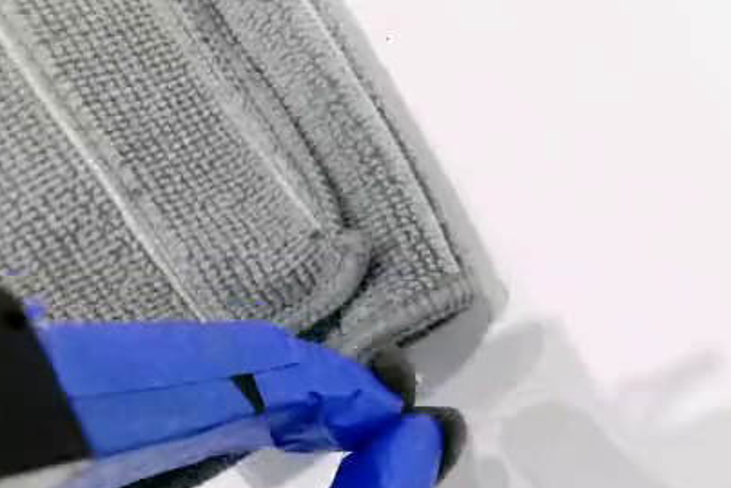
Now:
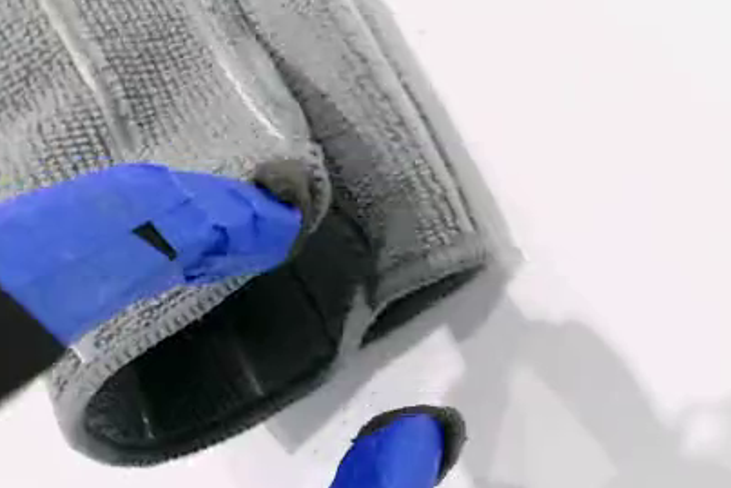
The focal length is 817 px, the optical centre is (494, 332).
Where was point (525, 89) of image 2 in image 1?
[498, 101]
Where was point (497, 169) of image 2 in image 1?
[469, 188]
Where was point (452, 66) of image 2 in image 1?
[417, 73]
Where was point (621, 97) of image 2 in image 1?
[605, 112]
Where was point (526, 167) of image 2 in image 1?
[501, 187]
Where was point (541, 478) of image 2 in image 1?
out of view
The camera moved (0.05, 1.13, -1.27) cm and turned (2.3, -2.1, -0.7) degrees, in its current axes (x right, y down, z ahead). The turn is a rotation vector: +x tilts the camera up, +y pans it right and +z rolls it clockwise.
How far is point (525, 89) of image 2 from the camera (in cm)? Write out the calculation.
Match in image 1: (498, 101)
Lens distortion: small
With the camera's turn undone = (498, 101) rotated by (-2.3, 2.1, 0.7) degrees = (530, 136)
Disparity in y = 136 − 89 = 47 px
Pixels from centre = 136 − 332 = -196 px
Depth = (focal length × move down − pixels from centre × move ahead) / disparity = (817 × 1.13 − (-196) × (-1.27)) / 47 = (923.21 − 248.92) / 47 = 674.29 / 47 = 14.3 cm
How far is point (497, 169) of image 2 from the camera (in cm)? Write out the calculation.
Match in image 1: (469, 188)
Lens distortion: small
With the camera's turn undone = (469, 188) rotated by (-2.3, 2.1, 0.7) degrees = (501, 222)
Disparity in y = 222 − 169 = 53 px
Pixels from centre = 222 − 332 = -110 px
Depth = (focal length × move down − pixels from centre × move ahead) / disparity = (817 × 1.13 − (-110) × (-1.27)) / 53 = (923.21 − 139.7) / 53 = 783.51 / 53 = 14.8 cm
